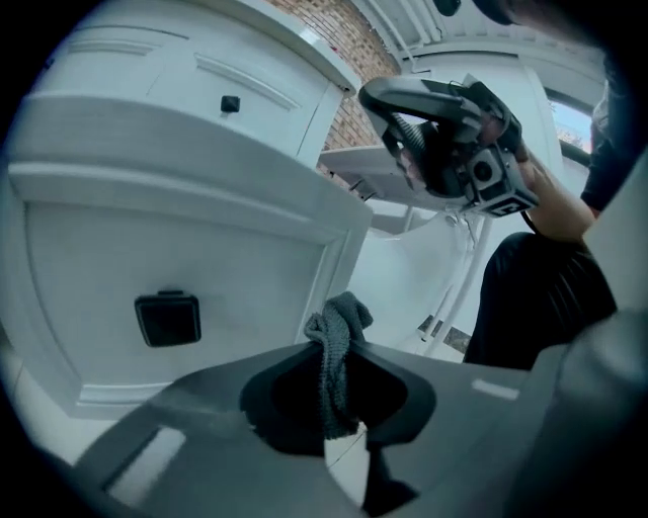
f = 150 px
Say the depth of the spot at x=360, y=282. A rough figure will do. Around 0.55 metres
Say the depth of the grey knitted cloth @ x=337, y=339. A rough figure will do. Around 0.09 metres
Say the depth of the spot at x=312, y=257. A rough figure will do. Around 0.12 metres
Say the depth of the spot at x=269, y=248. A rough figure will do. Around 0.09 metres
